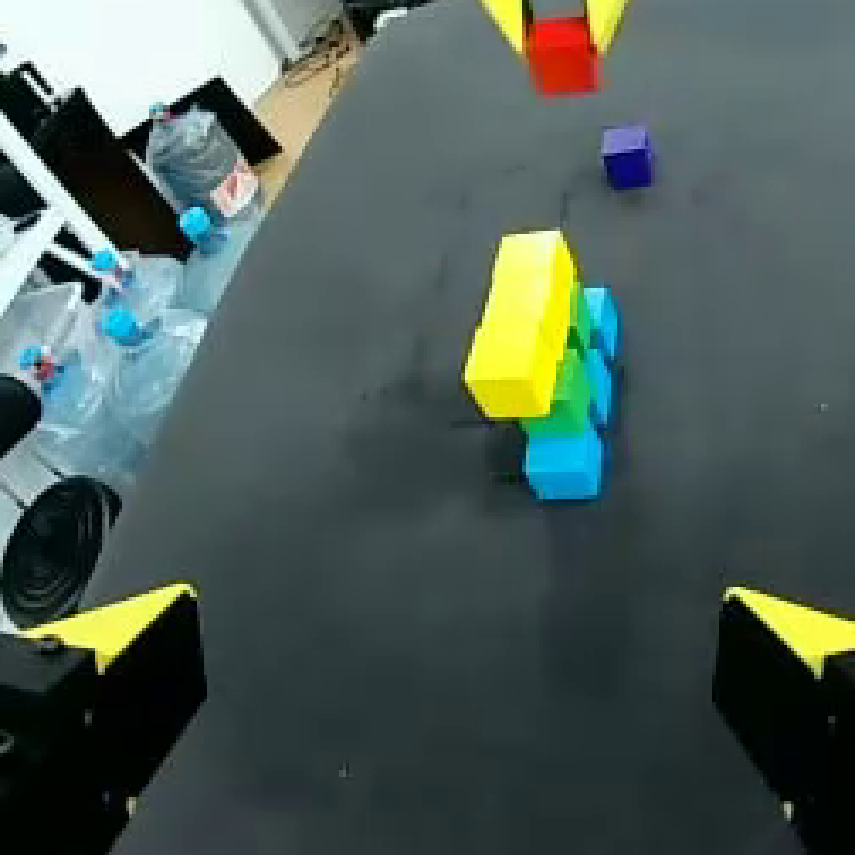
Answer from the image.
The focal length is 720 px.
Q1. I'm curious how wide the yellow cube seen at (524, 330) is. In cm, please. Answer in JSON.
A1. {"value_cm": 3.8}

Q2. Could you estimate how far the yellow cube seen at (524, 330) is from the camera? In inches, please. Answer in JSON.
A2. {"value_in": 12.3}

